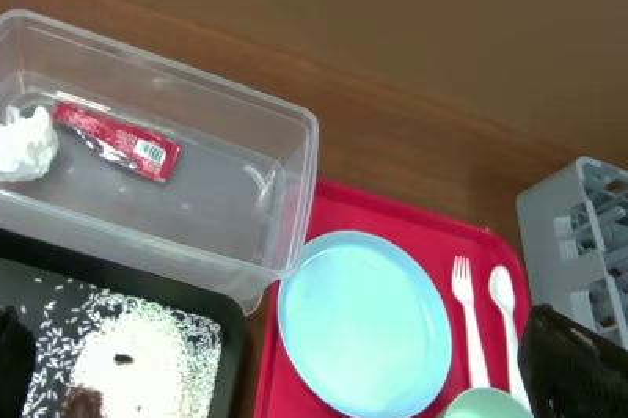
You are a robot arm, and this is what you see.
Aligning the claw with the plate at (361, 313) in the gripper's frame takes 84 mm to the right and 299 mm down.
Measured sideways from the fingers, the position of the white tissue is 227 mm to the left.
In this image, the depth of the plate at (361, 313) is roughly 512 mm.
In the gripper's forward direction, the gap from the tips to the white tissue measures 335 mm.
